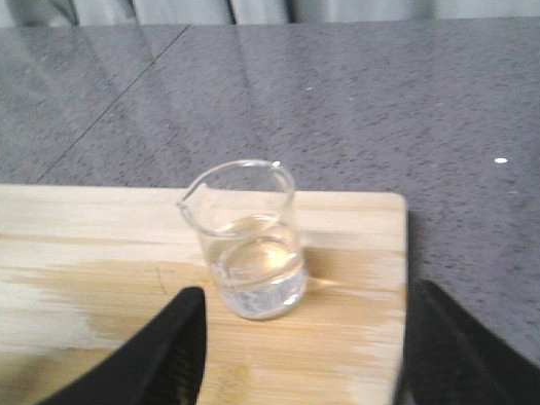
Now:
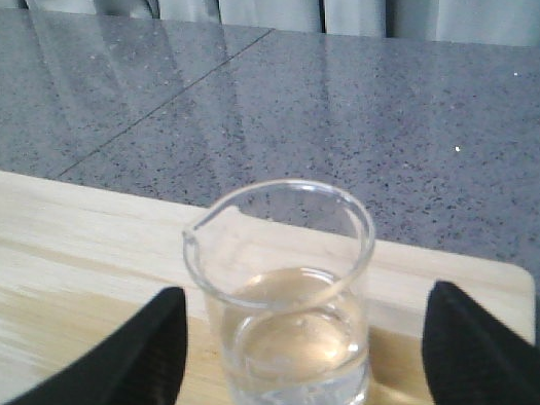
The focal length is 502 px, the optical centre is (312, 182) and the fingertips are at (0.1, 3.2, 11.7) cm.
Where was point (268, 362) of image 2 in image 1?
[243, 271]
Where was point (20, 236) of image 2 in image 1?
[31, 231]
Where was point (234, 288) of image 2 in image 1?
[216, 230]
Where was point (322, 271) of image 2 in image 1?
[266, 215]
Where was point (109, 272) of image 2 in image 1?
[112, 244]
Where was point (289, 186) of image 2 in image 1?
[238, 165]
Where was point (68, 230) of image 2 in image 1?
[69, 220]
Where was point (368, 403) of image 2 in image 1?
[308, 289]
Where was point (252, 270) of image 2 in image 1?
[224, 221]
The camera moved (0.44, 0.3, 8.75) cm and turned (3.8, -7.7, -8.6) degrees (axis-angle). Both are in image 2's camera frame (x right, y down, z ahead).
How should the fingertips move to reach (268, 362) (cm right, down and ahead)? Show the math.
In image 1: (243, 271)
Lens distortion: small
Without the rotation = (243, 271) rotated by (-3.8, 7.7, 8.6) degrees = (295, 298)
Shift in y = 298 - 362 = -64 px
Pixels from centre = 298 - 182 = 116 px
Depth = (focal length * move down - pixels from centre * move ahead) / shift = (502 * 0.3 - 116 * 8.75) / (-64) = (150.6 - 1015) / (-64) = -864.4 / (-64) = 13.5 cm
Right of the camera = (x - centre x) * depth / focal length = (268 - 312) * 13.5 / 502 = -1.2 cm
Down from the camera = (y - centre y) * depth / focal length = (362 - 182) * 13.5 / 502 = 4.8 cm
Offset = (right, down, depth) - fingertips = (-1.2, 4.8, 13.5) - (0.1, 3.2, 11.7) = (-1.3, 1.6, 1.8) cm
Between the fingers? no
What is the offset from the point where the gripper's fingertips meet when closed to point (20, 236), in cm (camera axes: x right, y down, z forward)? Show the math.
In image 1: (31, 231)
Lens distortion: small
Without the rotation = (31, 231) rotated by (-3.8, 7.7, 8.6) degrees = (106, 225)
Shift in x = 106 - 20 = 86 px
Pixels from centre = 106 - 312 = -206 px
Depth = (focal length * move right - pixels from centre * move ahead) / shift = (502 * 0.44 - (-206) * 8.75) / 86 = (220.88 - (-1802.5)) / 86 = 2023.38 / 86 = 23.5 cm
Right of the camera: about -13.5 cm
Down from the camera: about 2.5 cm
Offset = (right, down, depth) - fingertips = (-13.5, 2.5, 23.5) - (0.1, 3.2, 11.7) = (-13.6, -0.7, 11.8) cm
Between the fingers? no
